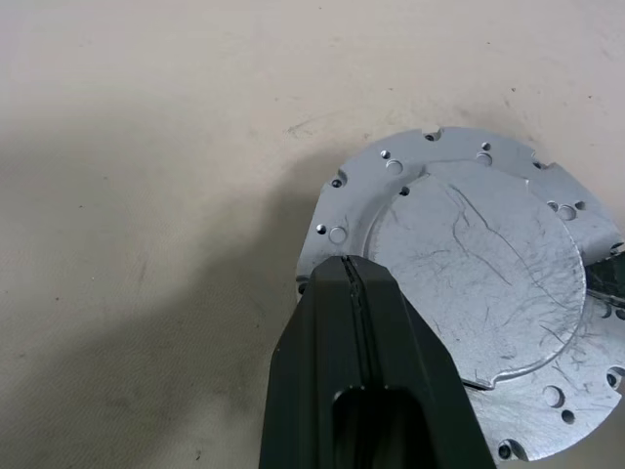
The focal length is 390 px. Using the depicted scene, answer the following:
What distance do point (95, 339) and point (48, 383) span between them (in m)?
0.014

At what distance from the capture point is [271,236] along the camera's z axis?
132mm

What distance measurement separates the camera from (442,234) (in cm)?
10.2

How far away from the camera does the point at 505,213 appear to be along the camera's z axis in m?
0.105

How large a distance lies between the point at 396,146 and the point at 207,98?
7.8cm

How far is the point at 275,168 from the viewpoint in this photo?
145mm

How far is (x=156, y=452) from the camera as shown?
0.095 meters

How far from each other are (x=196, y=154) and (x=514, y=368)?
0.117 meters

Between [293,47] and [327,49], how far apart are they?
17mm

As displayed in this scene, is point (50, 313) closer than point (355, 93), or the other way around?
point (50, 313)

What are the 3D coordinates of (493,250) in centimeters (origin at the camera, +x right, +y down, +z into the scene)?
(4.7, 0.4, 10.0)

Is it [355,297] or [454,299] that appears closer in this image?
[355,297]

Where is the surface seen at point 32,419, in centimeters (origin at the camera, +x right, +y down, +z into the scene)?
(-6.6, 4.4, 9.0)

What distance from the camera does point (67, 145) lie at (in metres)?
0.122

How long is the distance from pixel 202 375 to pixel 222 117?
0.093 metres

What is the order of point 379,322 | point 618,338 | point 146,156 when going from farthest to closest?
point 146,156, point 618,338, point 379,322

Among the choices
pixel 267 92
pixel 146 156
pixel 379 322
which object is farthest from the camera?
pixel 267 92

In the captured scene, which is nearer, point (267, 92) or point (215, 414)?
point (215, 414)

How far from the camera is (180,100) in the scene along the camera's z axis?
14.4 cm

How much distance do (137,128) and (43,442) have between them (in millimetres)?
96

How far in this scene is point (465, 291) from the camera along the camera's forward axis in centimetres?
9.6

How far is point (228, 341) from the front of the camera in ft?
0.370

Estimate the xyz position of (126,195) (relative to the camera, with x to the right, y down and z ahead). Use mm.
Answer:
(-59, -13, 121)
